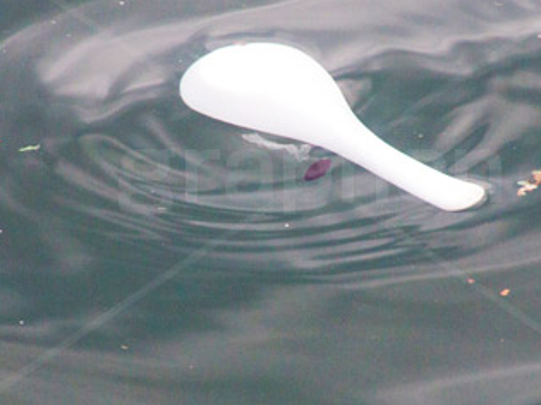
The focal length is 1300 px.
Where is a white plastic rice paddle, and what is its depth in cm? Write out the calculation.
Location: (310, 114)
Edge pixels: (196, 62), (478, 203)
Size in pixels = sqrt((478 - 196)**2 + (203 - 62)**2) = 315 px
Real size ~ 18.0 cm
Depth = focal length * real size / size in pixels = 1300 * 18.0 / 315 = 74.3 cm
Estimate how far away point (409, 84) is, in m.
0.771
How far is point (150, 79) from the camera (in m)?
0.772
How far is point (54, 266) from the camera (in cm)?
70.1
